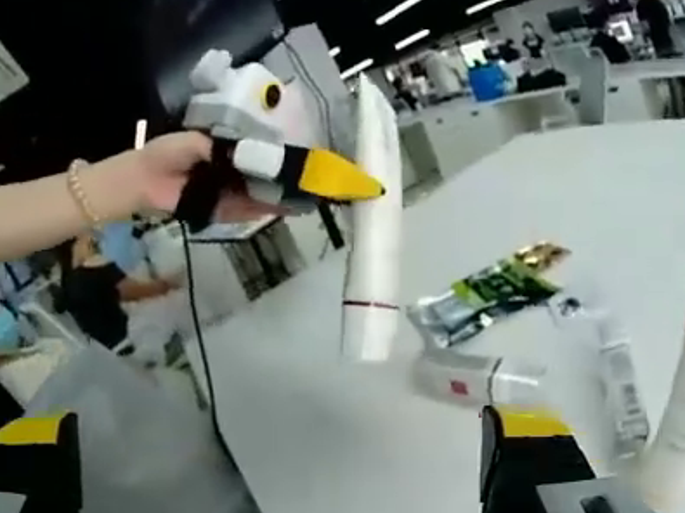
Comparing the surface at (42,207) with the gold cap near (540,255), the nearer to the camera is the surface at (42,207).
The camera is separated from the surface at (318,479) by 10.2 inches.
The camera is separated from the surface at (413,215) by 31.2 inches.
